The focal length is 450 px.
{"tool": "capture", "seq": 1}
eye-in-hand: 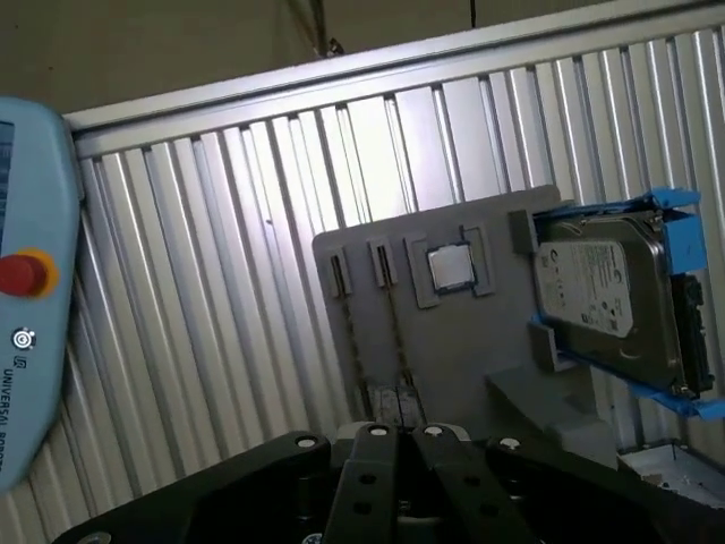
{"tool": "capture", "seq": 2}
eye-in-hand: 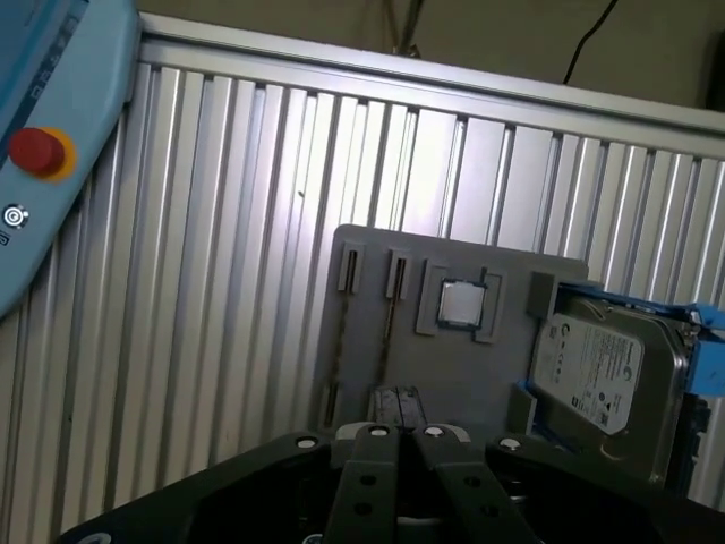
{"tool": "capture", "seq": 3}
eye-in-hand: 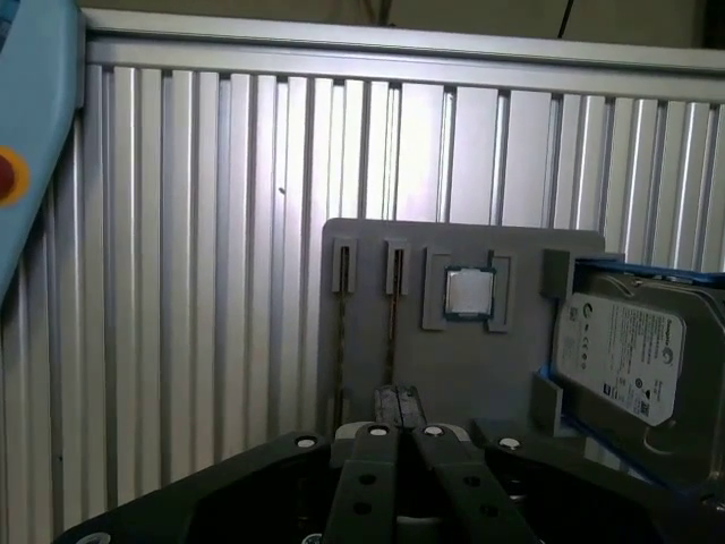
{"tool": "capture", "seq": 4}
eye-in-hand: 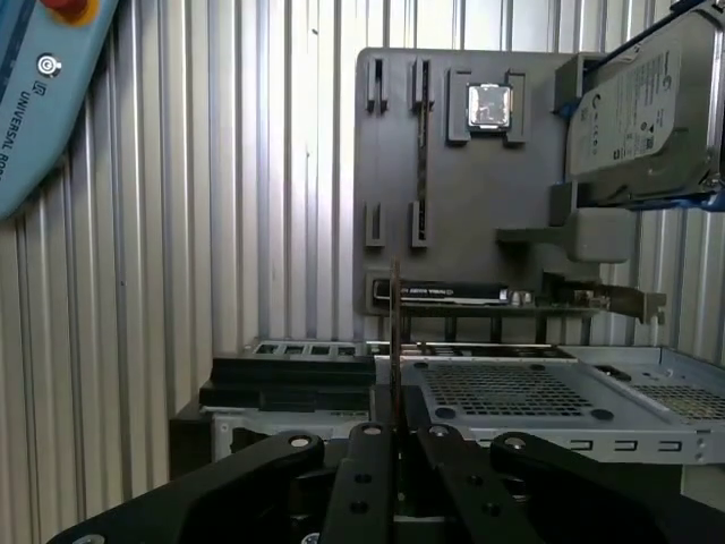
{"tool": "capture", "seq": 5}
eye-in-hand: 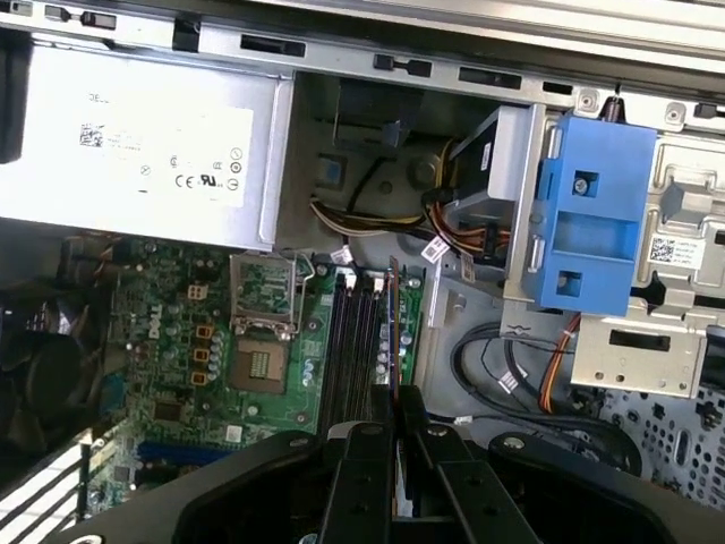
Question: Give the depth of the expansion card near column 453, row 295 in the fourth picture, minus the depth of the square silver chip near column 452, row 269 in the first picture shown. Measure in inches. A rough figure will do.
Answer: -2 inches

